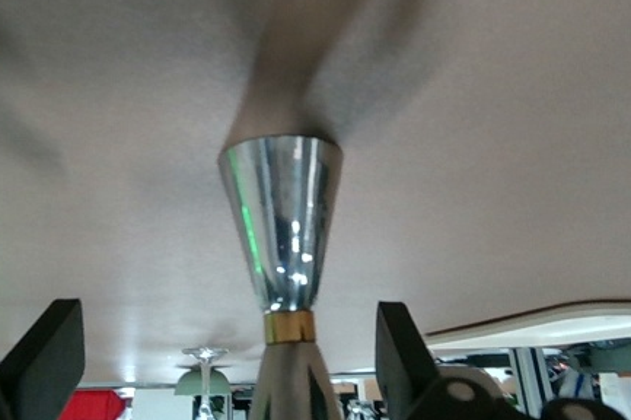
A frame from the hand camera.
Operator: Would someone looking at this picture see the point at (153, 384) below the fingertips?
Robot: Yes
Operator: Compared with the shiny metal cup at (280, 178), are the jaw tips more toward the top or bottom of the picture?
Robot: Bottom
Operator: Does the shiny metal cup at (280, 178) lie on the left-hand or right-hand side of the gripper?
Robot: Right
